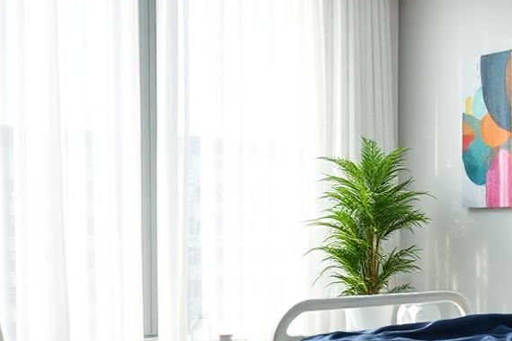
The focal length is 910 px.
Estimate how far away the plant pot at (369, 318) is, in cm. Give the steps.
Opposite edges: (345, 320), (393, 315)
Actual size: about 23.5 cm
Apparent size = sqrt((393 - 345)^2 + (320 - 315)^2) = 48 px
Distance from the camera = focal length * actual size / apparent size = 910 * 23.5 / 48 = 445.5 cm
